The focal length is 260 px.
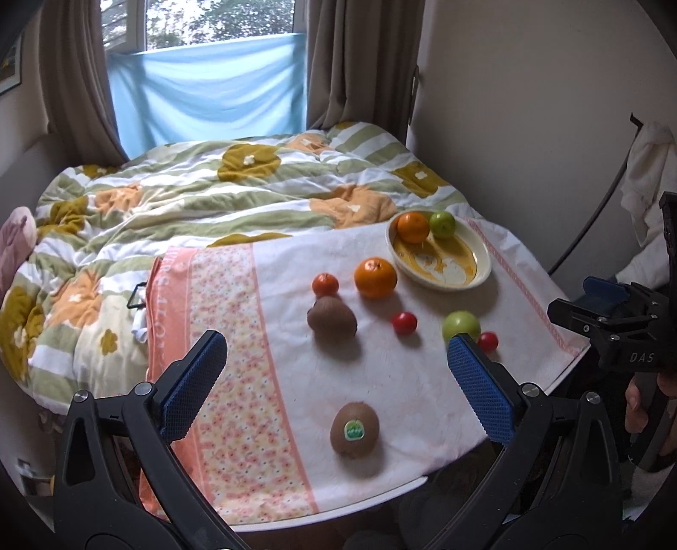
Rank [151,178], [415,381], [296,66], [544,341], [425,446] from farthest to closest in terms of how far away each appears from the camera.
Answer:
1. [296,66]
2. [151,178]
3. [544,341]
4. [415,381]
5. [425,446]

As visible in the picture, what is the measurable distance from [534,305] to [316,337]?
1.310 feet

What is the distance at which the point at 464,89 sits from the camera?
890mm

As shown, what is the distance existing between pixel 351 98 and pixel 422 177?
1.812ft

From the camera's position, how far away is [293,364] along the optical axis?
11.92 inches

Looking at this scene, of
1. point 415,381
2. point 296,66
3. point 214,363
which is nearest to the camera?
point 214,363

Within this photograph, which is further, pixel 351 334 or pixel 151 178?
pixel 151 178

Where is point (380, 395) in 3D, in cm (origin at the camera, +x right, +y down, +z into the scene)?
(5.0, 14.3, 28.4)

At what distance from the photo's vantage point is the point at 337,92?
3.395ft

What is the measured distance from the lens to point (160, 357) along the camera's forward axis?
0.274m

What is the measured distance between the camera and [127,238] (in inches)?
25.77

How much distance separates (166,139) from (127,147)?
0.896 ft

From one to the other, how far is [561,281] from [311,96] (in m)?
1.417

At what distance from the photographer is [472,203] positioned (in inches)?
43.13

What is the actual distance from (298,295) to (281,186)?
23.61 inches

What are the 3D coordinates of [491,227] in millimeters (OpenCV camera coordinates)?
(345, -101, 511)

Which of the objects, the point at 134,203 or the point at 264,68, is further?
the point at 264,68

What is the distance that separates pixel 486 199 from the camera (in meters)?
1.005

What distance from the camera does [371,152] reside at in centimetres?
108.6

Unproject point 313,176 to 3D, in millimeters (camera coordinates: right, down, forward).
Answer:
(-86, -343, 870)

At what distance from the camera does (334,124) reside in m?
1.204

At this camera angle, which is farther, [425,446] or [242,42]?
[242,42]

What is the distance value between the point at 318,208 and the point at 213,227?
333mm
